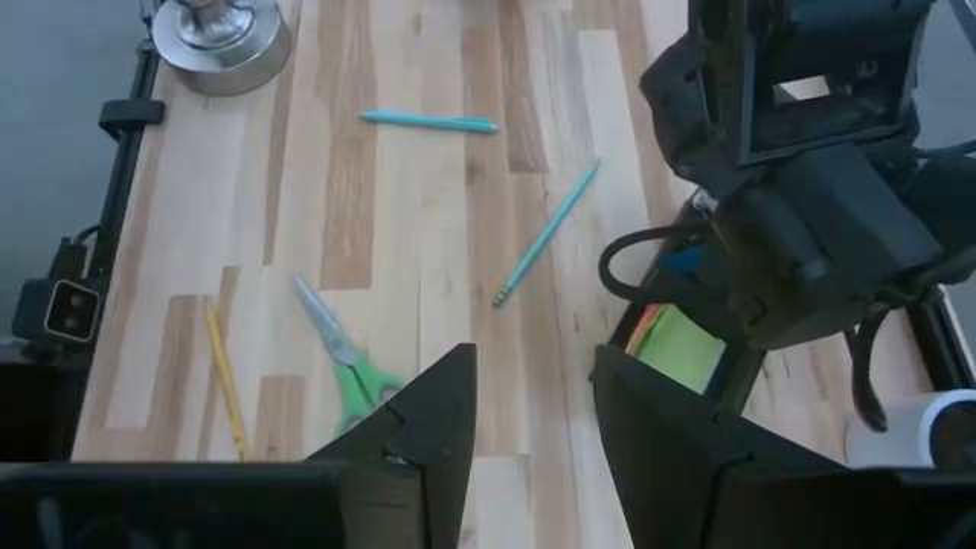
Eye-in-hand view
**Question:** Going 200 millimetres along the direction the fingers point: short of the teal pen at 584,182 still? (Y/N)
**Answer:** Y.

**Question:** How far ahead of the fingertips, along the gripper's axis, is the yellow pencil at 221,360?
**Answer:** 268 millimetres.

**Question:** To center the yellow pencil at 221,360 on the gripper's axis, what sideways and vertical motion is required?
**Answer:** Left by 237 millimetres, then down by 156 millimetres.

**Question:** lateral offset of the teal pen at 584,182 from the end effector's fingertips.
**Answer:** Right by 83 millimetres.

